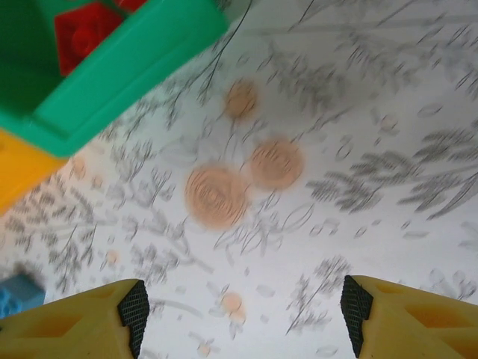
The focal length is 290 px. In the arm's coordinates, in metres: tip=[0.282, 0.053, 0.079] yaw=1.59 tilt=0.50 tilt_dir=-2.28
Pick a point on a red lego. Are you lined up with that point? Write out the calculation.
Red lego: pixel (86, 31)
Going straight down, the gripper lands at: (291, 232)
Error right in the picture: about -0.105 m
Error up in the picture: about 0.108 m
Picture right, in the arm's axes = (cos(yaw), sin(yaw)) = (cos(1.59), sin(1.59)) = (-0.019, 1.000)
Picture up, in the arm's axes = (-sin(yaw), cos(yaw)) = (-1.000, -0.019)
Move = error right * picture right + error up * picture up = -0.105 * (-0.019, 1.000) + 0.108 * (-1.000, -0.019) = (-0.106, -0.107) m
Target = tip + move = (0.282, 0.053) + (-0.106, -0.107) = (0.176, -0.054) m
Length of the move = sqrt((-0.106)^2 + (-0.107)^2) = 0.151 m
Lined up (within 0.02 m)? 0.151 >= 0.02, so no
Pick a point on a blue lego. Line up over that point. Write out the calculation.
Blue lego: pixel (19, 292)
Going straight down, the gripper lands at: (291, 232)
Error right in the picture: about -0.212 m
Error up in the picture: about -0.067 m
Picture right, in the arm's axes = (cos(yaw), sin(yaw)) = (cos(1.59), sin(1.59)) = (-0.019, 1.000)
Picture up, in the arm's axes = (-sin(yaw), cos(yaw)) = (-1.000, -0.019)
Move = error right * picture right + error up * picture up = -0.212 * (-0.019, 1.000) + (-0.067) * (-1.000, -0.019) = (0.071, -0.211) m
Target = tip + move = (0.282, 0.053) + (0.071, -0.211) = (0.353, -0.158) m
Length of the move = sqrt(0.071^2 + (-0.211)^2) = 0.223 m
Lined up before moving (within 0.02 m)? 0.223 >= 0.02, so no
